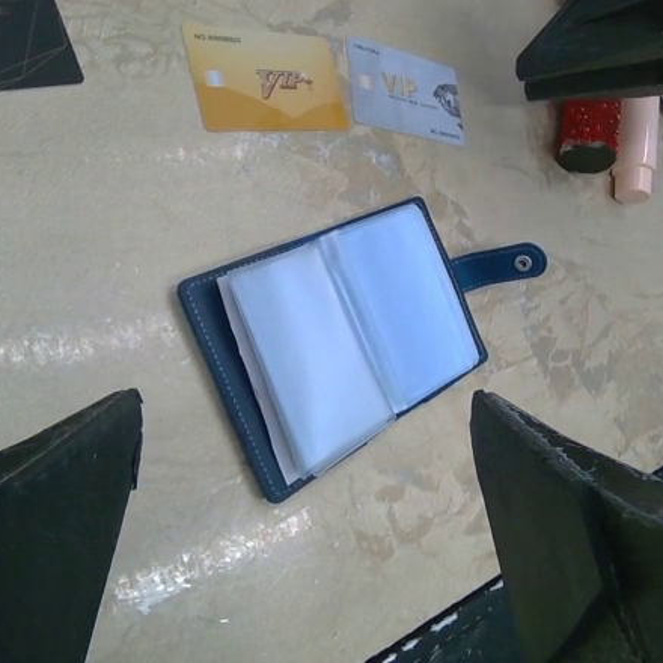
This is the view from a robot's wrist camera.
Output the position of the wallet relative to the camera: x, y, z in inches, axes x right, y down, z forward. (-0.1, 0.5, 10.8)
